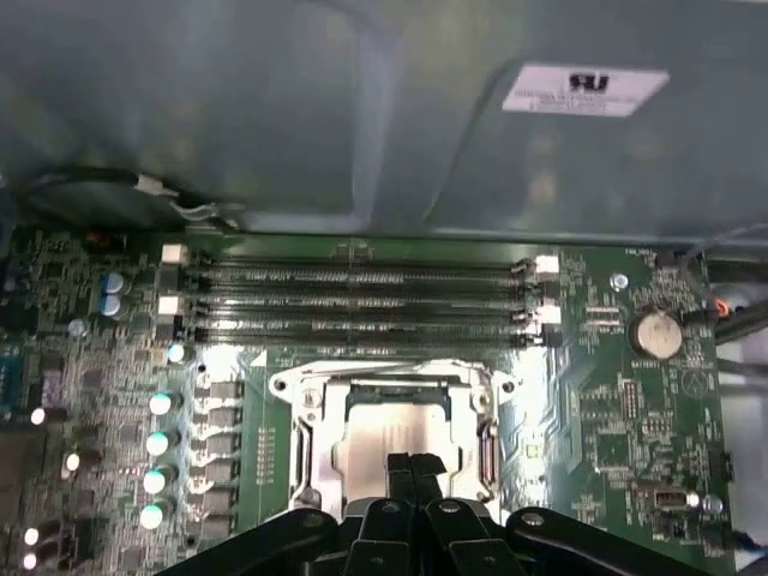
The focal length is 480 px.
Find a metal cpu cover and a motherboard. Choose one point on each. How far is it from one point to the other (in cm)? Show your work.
Metal cpu cover: at (358, 413), depth ~ 18.7 cm
Motherboard: at (207, 383), depth ~ 19.1 cm
Gap across the image ~ 6.2 cm
Depth gap = 19.1 - 18.7 = 0.4 cm
Total distance = sqrt(gap across the image**2 + depth gap**2) = sqrt(6.2**2 + 0.4**2) = 6.2 cm
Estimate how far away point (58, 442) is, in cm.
18.4
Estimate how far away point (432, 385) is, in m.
0.193
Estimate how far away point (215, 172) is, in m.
0.154
